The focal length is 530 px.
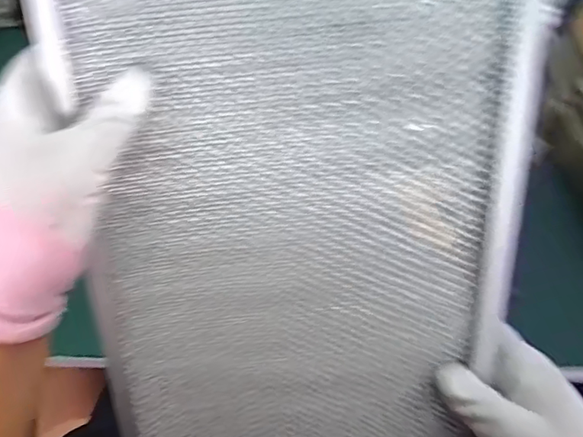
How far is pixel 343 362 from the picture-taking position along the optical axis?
0.315 m

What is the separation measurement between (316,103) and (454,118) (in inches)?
2.64

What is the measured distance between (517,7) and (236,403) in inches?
9.86

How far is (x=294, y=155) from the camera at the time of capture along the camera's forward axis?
269 mm

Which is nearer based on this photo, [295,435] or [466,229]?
[466,229]

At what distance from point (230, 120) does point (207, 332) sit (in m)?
0.119

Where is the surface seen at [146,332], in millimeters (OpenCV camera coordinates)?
(-82, 64, 285)

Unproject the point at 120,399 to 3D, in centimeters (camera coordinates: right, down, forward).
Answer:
(-10.2, 10.7, 29.9)

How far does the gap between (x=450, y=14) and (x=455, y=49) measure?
16mm

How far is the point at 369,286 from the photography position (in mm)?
300

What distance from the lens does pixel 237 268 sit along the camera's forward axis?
0.938 ft

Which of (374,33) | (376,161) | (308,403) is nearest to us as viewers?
(374,33)

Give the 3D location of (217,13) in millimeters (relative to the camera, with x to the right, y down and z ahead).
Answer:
(-35, -93, 242)

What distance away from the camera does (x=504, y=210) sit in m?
0.298

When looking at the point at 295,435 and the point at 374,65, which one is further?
the point at 295,435

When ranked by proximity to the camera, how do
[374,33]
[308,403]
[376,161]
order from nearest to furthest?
1. [374,33]
2. [376,161]
3. [308,403]

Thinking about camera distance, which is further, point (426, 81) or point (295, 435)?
point (295, 435)

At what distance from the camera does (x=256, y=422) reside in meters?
0.325

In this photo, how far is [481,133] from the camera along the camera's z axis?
0.283 metres

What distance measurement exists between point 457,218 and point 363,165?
0.194ft

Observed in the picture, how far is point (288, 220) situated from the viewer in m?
0.281

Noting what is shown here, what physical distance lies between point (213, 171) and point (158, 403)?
14.5 centimetres

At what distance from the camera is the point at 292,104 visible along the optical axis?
0.852 ft
